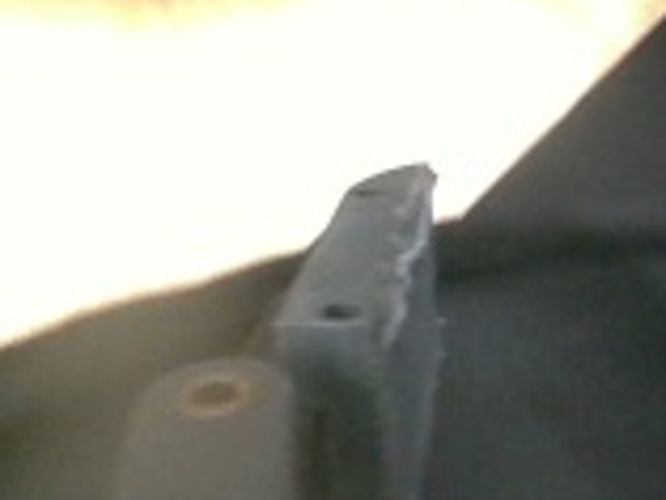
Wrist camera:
how far away is the point at (218, 78) from the point at (405, 61)
Answer in mm.
=> 35 millimetres
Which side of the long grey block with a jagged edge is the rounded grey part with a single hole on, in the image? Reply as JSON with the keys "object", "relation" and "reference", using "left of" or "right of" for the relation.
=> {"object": "rounded grey part", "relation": "left of", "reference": "long grey block"}
How far is the point at (133, 213) from the spot at (150, 99) (mm)?
=> 23 millimetres
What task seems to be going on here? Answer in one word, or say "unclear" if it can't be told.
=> Unclear
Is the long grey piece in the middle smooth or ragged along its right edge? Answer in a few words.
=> Ragged and uneven
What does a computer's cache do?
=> It keeps copies of frequently used data close at hand so they can be reached faster.
What depth does the camera see the spot at (150, 99) at (mm)?
=> 180 millimetres
